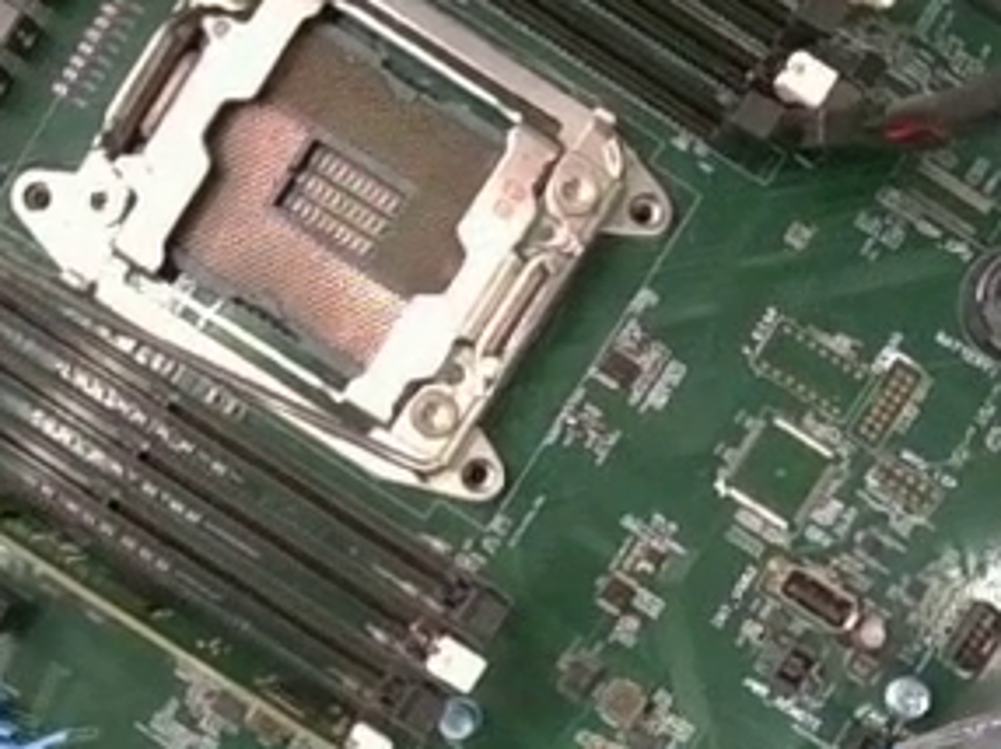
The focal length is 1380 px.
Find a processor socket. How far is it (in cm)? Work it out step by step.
Position in the image: (337, 201)
Edges: (130, 75), (542, 327)
Size in pixels = √((542 - 130)² + (327 - 75)²) = 483 px
Physical size ≈ 8.6 cm
Distance from the camera = focal length × physical size / size in pixels = 1380 × 8.6 / 483 = 24.6 cm
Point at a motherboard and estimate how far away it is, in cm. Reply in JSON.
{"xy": [173, 446], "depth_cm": 25.0}
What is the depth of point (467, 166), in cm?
24.6
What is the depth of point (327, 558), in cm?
24.8
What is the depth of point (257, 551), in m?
0.249
